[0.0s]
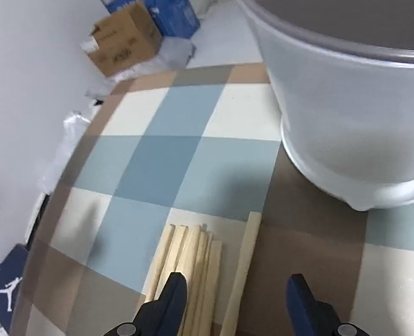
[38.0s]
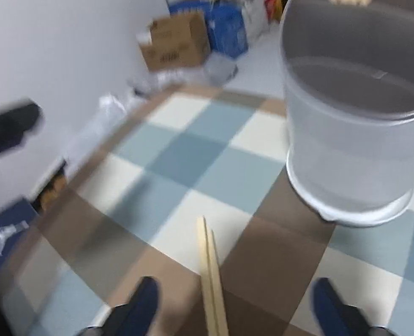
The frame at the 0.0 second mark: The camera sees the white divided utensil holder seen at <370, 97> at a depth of 6.6 cm.
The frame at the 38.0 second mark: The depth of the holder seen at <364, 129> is 10.7 cm.
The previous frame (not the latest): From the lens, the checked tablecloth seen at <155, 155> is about 21.1 cm away.
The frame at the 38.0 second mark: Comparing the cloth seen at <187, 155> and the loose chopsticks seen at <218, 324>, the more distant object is the cloth.
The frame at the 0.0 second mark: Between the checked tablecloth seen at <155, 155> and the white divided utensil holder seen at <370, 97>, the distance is 17.2 cm.
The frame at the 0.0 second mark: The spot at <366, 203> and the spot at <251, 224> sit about 6.6 cm from each other.
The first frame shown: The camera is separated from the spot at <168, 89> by 25.7 cm.
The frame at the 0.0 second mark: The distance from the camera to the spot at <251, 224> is 14.7 cm.
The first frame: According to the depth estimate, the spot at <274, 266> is 13.0 cm from the camera.
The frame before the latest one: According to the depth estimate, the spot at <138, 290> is 15.2 cm from the camera.
